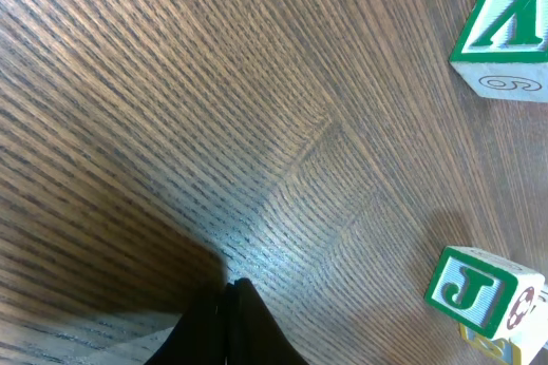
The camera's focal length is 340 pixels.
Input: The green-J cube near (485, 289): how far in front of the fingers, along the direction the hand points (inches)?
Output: 1.5 inches.
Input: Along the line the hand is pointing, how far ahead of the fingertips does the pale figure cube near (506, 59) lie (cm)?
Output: 4.2 centimeters.
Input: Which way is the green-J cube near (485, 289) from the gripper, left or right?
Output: Right.
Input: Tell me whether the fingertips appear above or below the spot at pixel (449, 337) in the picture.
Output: Above.
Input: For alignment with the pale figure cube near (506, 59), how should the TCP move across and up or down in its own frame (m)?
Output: Right: 0.089 meters, up: 0.058 meters.
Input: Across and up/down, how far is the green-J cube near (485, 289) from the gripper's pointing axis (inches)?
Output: Right: 4.3 inches, down: 1.3 inches.
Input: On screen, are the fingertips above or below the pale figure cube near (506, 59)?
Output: Below.
